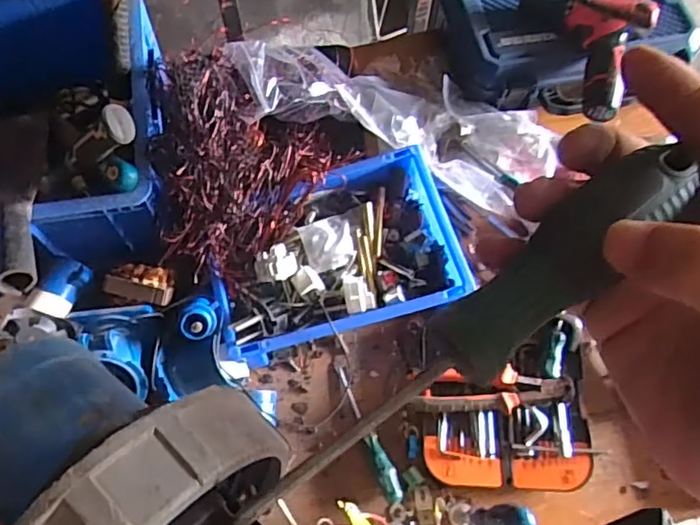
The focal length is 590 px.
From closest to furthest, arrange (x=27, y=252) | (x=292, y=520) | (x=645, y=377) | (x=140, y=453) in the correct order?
(x=140, y=453) → (x=645, y=377) → (x=27, y=252) → (x=292, y=520)

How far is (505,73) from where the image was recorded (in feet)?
2.83

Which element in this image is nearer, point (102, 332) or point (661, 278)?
point (661, 278)

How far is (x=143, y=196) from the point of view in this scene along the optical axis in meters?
0.66

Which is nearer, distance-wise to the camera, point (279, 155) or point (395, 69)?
point (279, 155)

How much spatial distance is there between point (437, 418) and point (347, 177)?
0.33m

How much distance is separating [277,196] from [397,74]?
35.9cm

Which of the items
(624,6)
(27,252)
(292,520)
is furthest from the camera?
(624,6)

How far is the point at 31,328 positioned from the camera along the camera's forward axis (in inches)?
26.42

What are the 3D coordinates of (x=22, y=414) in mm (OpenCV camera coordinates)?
(-103, 47, 183)

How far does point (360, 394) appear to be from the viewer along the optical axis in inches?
30.50

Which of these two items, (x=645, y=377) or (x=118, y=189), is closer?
(x=645, y=377)

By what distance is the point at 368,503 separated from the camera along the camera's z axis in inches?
28.64

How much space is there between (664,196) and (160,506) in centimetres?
17.6

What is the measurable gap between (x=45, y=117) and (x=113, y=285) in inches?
10.99

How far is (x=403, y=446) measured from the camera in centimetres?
74.9

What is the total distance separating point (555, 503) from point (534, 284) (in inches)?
25.84

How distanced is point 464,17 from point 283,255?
0.48 meters

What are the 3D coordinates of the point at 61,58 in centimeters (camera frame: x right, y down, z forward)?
(-45.4, -32.1, 91.8)

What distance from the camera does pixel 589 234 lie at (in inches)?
7.70

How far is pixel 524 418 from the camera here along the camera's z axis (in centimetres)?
75.5

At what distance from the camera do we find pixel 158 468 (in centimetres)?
16.0

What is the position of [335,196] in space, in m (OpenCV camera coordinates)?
(-0.020, -0.088, 0.789)
